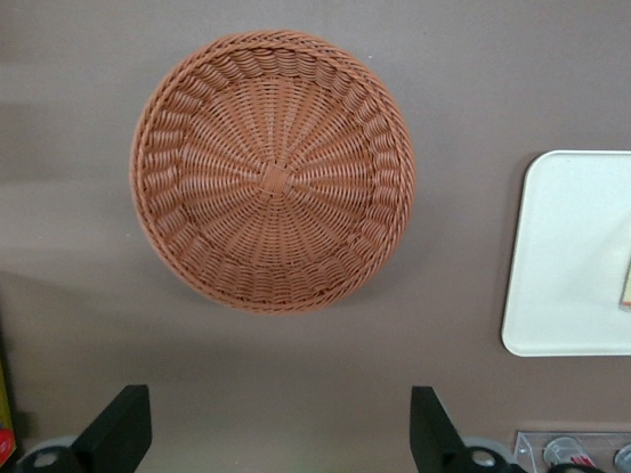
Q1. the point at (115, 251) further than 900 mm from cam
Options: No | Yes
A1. No

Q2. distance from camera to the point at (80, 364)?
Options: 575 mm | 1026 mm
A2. 575 mm

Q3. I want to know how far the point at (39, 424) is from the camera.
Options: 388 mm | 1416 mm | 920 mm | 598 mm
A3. 598 mm

